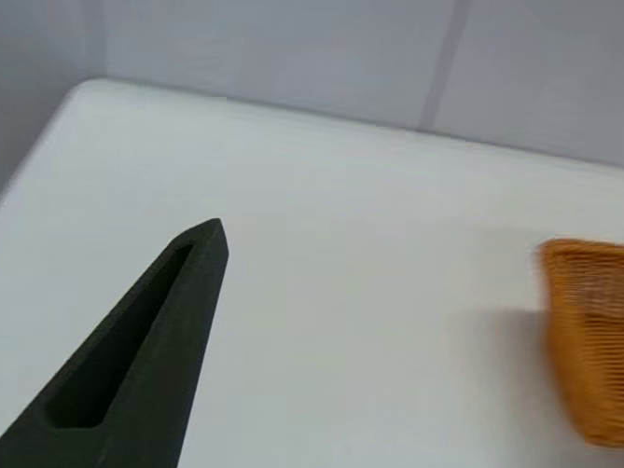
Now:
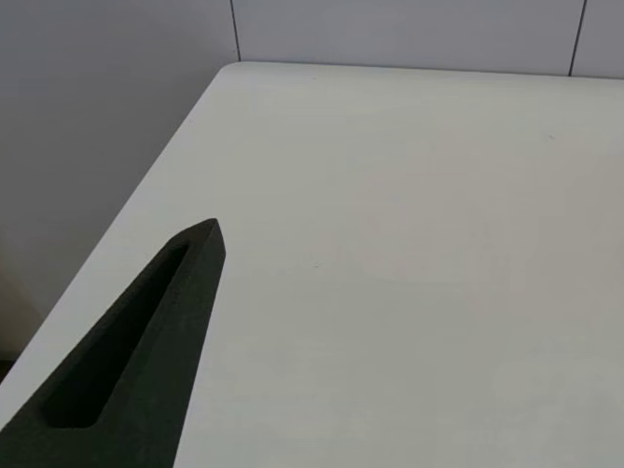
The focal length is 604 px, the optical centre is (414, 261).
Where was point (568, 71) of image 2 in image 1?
[419, 125]
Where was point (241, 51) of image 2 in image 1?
[99, 67]
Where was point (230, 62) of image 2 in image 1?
[86, 76]
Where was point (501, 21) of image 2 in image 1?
[365, 79]
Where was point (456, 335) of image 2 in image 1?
[294, 407]
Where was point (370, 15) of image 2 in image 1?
[239, 54]
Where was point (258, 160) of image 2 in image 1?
[113, 206]
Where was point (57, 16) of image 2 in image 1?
out of view
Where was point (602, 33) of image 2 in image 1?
[455, 101]
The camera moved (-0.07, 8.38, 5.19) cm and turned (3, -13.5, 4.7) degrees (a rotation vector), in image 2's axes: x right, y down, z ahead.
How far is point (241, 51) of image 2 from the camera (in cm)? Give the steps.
Match in image 1: (99, 67)
Lens distortion: small
Without the rotation = (99, 67) rotated by (-3, 13.5, -4.7) degrees = (254, 135)
Disparity in y = 135 − 51 = 84 px
Pixels from centre = 135 − 261 = -126 px
Depth = (focal length × move down − pixels from centre × move ahead) ÷ disparity = (604 × 8.38 − (-126) × 5.19) ÷ 84 = (5061.52 − (-653.94)) ÷ 84 = 5715.46 ÷ 84 = 68.0 cm
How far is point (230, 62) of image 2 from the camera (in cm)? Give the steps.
Match in image 1: (86, 76)
Lens distortion: small
Without the rotation = (86, 76) rotated by (-3, 13.5, -4.7) degrees = (244, 144)
Disparity in y = 144 − 62 = 82 px
Pixels from centre = 144 − 261 = -117 px
Depth = (focal length × move down − pixels from centre × move ahead) ÷ disparity = (604 × 8.38 − (-117) × 5.19) ÷ 82 = (5061.52 − (-607.23)) ÷ 82 = 5668.75 ÷ 82 = 69.1 cm
